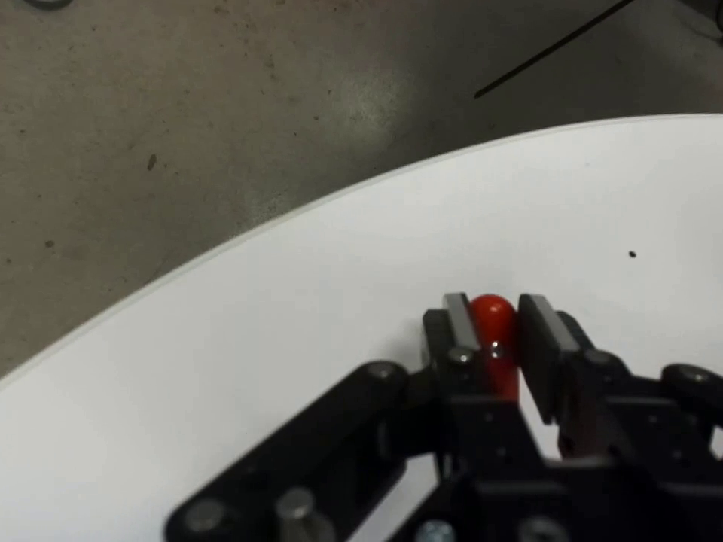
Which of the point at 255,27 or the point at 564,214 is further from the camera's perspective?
the point at 255,27

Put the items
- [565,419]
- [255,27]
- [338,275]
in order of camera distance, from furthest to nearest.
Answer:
[255,27]
[338,275]
[565,419]

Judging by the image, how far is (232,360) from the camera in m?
0.171

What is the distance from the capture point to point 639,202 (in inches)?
8.21

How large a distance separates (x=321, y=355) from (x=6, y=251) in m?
0.894

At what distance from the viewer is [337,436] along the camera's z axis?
9.9cm

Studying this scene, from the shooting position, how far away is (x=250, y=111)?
3.238 ft

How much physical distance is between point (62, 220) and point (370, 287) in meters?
0.871

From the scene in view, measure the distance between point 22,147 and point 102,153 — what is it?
0.119m

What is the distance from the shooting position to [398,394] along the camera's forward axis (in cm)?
11.3

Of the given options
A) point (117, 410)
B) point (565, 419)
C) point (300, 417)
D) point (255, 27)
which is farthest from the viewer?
point (255, 27)

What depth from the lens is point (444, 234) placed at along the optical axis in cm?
19.2

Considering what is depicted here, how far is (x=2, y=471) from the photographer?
154 millimetres

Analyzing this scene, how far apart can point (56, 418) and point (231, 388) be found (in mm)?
47

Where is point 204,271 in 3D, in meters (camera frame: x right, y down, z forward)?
(-0.048, 0.000, 0.174)

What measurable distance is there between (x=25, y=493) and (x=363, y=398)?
10.6cm

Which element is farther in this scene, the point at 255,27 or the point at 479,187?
the point at 255,27

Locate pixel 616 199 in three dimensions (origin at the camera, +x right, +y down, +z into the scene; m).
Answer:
(0.098, -0.027, 0.207)

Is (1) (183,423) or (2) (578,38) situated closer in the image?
(1) (183,423)

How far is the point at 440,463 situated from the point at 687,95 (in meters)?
1.289

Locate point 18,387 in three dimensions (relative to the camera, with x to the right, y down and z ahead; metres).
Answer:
(-0.094, 0.032, 0.158)

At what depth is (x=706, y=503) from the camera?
0.246ft

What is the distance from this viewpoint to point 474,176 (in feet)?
0.651
